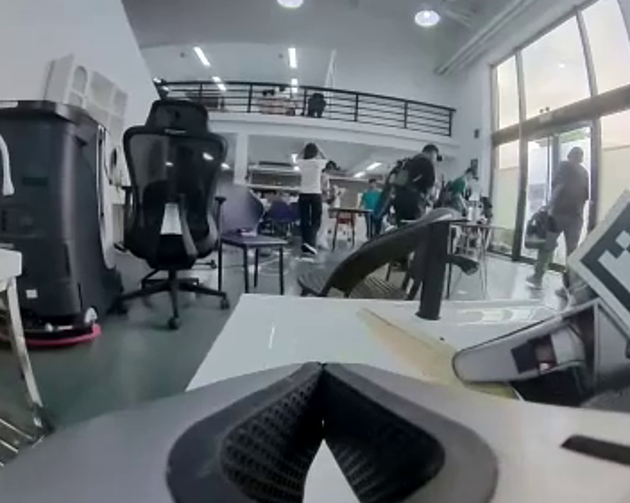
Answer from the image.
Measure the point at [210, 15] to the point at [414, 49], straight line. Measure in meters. ~5.049 meters
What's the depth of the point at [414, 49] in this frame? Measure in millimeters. Roughly 5466 millimeters from the viewpoint.
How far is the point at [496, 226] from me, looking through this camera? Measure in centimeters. It's roughly 485.3 centimeters from the lens.
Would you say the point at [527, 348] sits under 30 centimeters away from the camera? Yep
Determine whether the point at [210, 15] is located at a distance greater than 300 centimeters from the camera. Yep
